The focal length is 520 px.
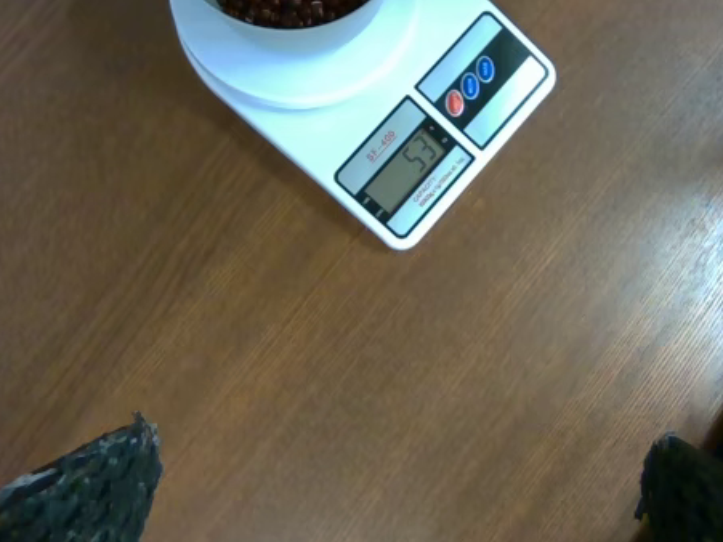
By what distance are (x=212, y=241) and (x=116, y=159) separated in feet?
0.260

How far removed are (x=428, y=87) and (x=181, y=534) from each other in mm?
301

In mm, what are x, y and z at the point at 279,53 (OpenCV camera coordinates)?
(-44, -120, 294)

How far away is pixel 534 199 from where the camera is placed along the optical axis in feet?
1.056

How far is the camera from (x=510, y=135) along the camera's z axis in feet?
1.021

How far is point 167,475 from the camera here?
0.315 meters

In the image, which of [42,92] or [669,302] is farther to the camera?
[42,92]

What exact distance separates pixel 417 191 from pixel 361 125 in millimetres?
50

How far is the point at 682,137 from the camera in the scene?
0.322m

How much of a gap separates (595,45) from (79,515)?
368 mm

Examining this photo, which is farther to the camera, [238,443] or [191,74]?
[191,74]

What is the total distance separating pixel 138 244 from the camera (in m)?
0.330

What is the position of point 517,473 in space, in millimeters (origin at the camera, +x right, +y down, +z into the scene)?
(94, 123, 306)

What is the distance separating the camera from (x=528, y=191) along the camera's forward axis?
1.058 ft

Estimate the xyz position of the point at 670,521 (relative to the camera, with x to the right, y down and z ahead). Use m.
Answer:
(0.055, 0.044, 0.086)

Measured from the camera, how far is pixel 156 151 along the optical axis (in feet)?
1.100

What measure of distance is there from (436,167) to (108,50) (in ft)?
0.725

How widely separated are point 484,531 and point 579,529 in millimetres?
58

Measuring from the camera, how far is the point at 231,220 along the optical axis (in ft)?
1.079

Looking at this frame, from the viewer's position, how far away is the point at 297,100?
29.8 cm
